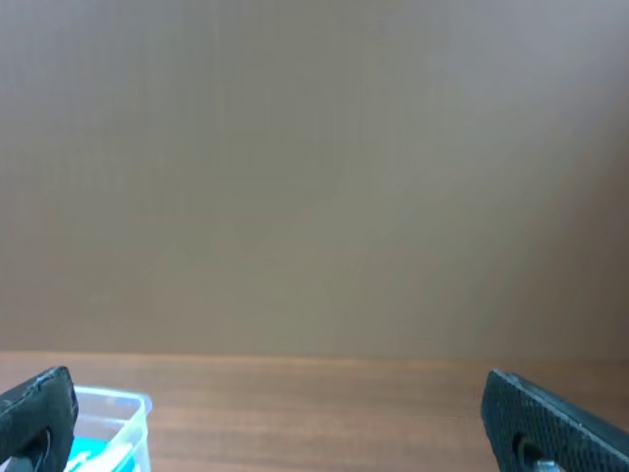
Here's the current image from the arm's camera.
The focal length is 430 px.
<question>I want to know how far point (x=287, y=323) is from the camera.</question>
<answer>approximately 66.2 centimeters</answer>
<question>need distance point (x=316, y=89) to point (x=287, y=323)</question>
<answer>approximately 34.7 centimeters</answer>
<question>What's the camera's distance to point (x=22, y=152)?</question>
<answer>approximately 59.8 centimeters</answer>
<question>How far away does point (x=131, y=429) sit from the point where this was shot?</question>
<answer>approximately 39.9 centimeters</answer>
